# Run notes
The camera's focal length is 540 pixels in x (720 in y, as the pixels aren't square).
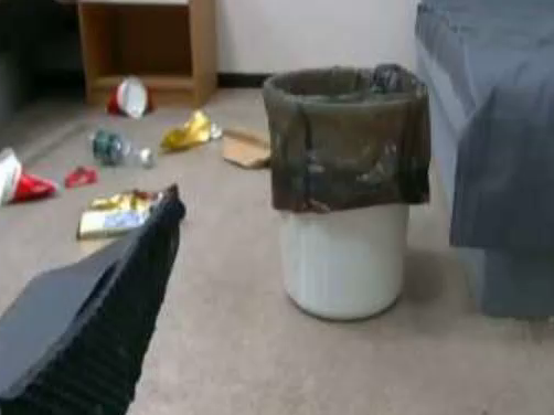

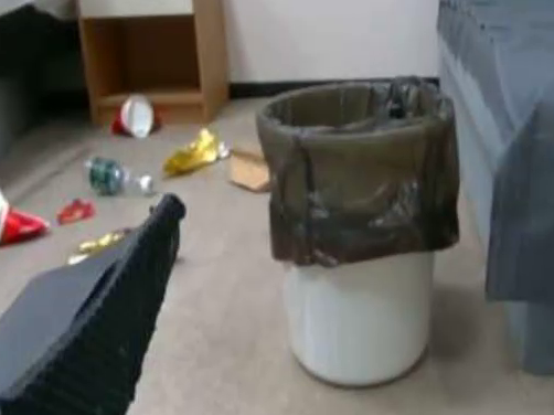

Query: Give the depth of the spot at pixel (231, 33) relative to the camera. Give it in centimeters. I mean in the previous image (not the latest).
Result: The camera is 213 cm from the spot at pixel (231, 33).
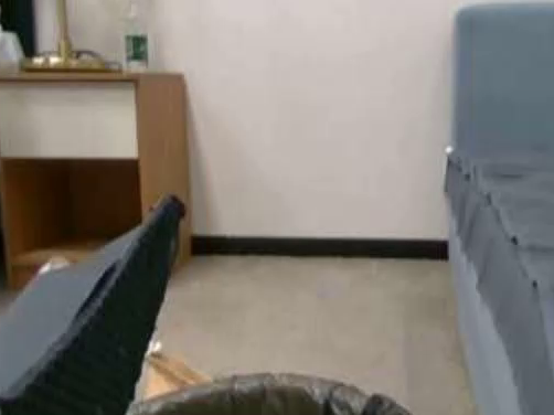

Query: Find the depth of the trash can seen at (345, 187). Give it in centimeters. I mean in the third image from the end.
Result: Close to 74 cm.
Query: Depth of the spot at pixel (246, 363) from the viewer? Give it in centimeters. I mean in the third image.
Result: Estimated at 106 cm.
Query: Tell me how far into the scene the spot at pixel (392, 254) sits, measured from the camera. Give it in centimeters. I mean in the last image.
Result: It's 158 cm away.
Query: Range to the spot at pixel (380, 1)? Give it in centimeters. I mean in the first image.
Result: About 201 cm.
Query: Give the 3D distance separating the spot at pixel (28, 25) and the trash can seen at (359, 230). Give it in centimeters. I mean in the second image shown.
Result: Around 137 cm, point to point.
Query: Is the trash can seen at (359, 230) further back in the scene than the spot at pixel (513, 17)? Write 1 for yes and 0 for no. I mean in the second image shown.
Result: 0
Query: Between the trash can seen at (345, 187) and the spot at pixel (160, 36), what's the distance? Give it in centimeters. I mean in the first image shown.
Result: It comes to 155 cm.
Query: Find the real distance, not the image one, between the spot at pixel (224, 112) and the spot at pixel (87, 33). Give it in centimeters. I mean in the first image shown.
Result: Estimated: 48 cm.
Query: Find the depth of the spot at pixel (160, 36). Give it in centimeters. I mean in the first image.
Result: About 212 cm.
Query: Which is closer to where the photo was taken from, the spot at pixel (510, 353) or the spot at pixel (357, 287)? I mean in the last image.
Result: The spot at pixel (510, 353), I think.
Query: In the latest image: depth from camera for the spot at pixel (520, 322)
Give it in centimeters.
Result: Around 41 cm.
